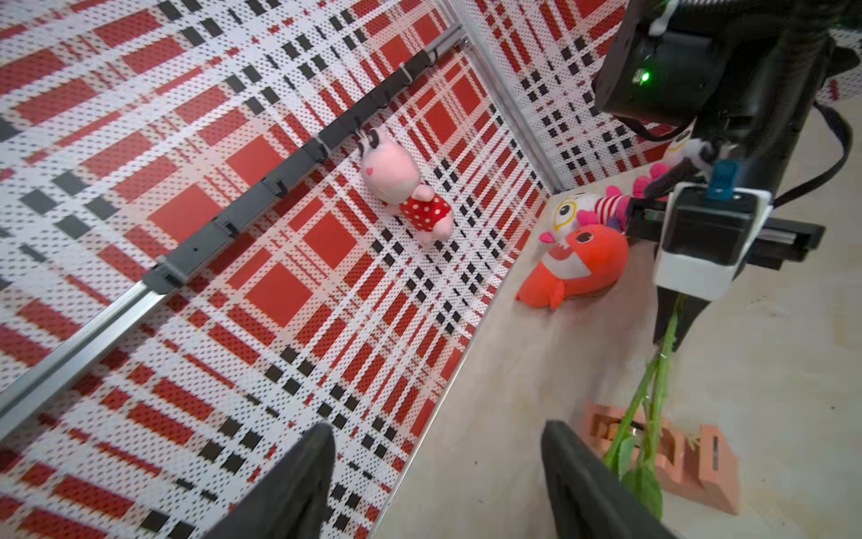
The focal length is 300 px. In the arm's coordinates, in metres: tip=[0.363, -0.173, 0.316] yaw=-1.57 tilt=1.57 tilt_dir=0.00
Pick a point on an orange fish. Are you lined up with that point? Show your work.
Orange fish: pixel (578, 265)
Where the gripper would land, going straight down: below the picture
Offset right in the picture ≈ 0.091 m
Offset up in the picture ≈ 0.349 m
Picture right, in the arm's axes = (cos(yaw), sin(yaw)) = (cos(-1.57), sin(-1.57)) = (0.001, -1.000)
Picture up, in the arm's axes = (-sin(yaw), cos(yaw)) = (1.000, 0.001)
Move = offset right * picture right + offset up * picture up = 0.091 * (0.001, -1.000) + 0.349 * (1.000, 0.001) = (0.349, -0.091) m
Goal = tip + move = (0.363, -0.173) + (0.349, -0.091) = (0.712, -0.264) m
Distance to move = sqrt(0.349^2 + (-0.091)^2) = 0.361 m
Lined up (within 0.02 m)? 0.361 >= 0.02, so no
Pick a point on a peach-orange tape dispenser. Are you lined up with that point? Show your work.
Peach-orange tape dispenser: pixel (677, 462)
Where the gripper would land, going straight down: below the picture
Offset right in the picture ≈ 0.050 m
Offset up in the picture ≈ 0.104 m
Picture right, in the arm's axes = (cos(yaw), sin(yaw)) = (cos(-1.57), sin(-1.57)) = (0.001, -1.000)
Picture up, in the arm's axes = (-sin(yaw), cos(yaw)) = (1.000, 0.001)
Move = offset right * picture right + offset up * picture up = 0.050 * (0.001, -1.000) + 0.104 * (1.000, 0.001) = (0.104, -0.050) m
Goal = tip + move = (0.363, -0.173) + (0.104, -0.050) = (0.467, -0.223) m
Distance to move = sqrt(0.104^2 + (-0.050)^2) = 0.115 m
Lined up (within 0.02 m)? 0.115 >= 0.02, so no
